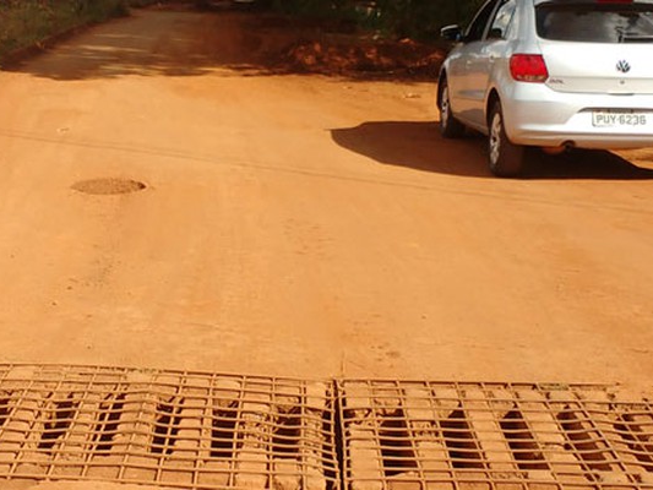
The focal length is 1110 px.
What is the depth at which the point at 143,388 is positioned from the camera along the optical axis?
16.5 ft

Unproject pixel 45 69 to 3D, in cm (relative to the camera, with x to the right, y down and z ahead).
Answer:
(-474, -297, 1876)

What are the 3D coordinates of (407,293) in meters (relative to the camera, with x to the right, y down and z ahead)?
(0.48, 0.29, 6.53)

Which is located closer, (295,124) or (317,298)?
(317,298)

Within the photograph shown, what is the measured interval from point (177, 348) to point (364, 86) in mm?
12815

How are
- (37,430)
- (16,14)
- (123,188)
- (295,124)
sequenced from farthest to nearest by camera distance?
(16,14) > (295,124) > (123,188) > (37,430)

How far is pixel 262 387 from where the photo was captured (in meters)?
5.11

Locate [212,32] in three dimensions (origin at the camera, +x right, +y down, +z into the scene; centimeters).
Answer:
(-297, -555, 2894)

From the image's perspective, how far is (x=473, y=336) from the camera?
585 cm

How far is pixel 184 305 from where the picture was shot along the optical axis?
6235mm

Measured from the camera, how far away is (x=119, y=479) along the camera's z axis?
4.22m

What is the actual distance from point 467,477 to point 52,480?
159 cm

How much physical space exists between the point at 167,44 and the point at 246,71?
5.97 metres

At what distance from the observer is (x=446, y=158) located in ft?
37.0

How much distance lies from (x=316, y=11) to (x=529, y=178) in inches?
560

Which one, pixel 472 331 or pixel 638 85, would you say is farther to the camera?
pixel 638 85

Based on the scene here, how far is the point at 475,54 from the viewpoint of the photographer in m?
11.2

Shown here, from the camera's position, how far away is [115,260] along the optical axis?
7102 mm

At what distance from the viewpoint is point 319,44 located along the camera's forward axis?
841 inches

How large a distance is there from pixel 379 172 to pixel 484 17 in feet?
8.80

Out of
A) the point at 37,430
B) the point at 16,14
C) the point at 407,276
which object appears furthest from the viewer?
the point at 16,14

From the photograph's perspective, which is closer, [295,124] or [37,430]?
[37,430]

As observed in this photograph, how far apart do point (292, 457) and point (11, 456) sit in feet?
3.63
